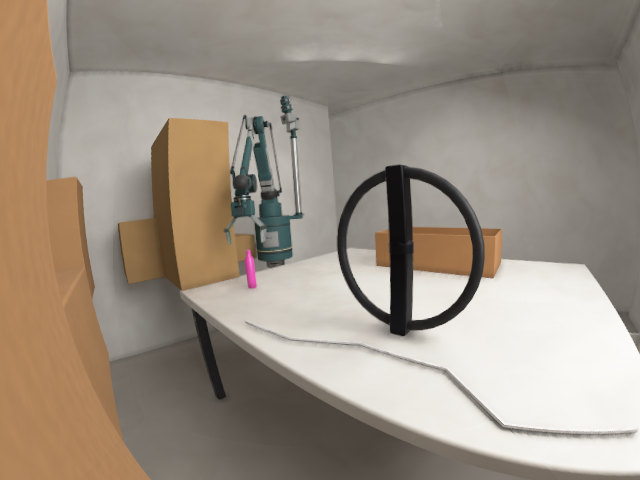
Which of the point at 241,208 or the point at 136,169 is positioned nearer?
the point at 241,208

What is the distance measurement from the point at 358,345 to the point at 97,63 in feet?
8.853

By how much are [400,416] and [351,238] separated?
138.35 inches

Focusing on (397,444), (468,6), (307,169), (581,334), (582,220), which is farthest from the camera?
(307,169)

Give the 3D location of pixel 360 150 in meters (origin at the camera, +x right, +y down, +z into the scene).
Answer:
(0.569, -1.257, 3.533)

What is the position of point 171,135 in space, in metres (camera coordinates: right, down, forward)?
(-0.806, -0.567, 1.199)

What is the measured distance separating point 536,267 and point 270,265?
1.905 metres

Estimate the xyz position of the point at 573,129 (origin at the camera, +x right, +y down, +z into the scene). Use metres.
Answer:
(2.530, -1.103, 1.591)

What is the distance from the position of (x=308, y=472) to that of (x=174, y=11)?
8.889ft

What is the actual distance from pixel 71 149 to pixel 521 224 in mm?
4230

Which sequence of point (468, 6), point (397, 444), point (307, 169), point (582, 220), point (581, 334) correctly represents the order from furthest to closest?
point (307, 169) → point (582, 220) → point (468, 6) → point (397, 444) → point (581, 334)

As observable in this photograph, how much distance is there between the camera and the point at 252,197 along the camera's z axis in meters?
2.671

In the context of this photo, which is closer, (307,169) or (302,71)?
(302,71)

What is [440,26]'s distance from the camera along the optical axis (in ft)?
4.763

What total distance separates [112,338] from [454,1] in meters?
3.722

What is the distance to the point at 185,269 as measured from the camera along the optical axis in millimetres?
1312

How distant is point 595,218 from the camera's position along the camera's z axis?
1.577m

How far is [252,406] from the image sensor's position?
4.369ft

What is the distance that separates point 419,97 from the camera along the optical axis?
2.769m

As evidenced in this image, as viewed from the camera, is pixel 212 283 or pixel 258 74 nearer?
pixel 212 283

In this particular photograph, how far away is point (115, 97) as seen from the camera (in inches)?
61.32

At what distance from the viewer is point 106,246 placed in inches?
65.32

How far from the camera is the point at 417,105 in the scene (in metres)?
2.814
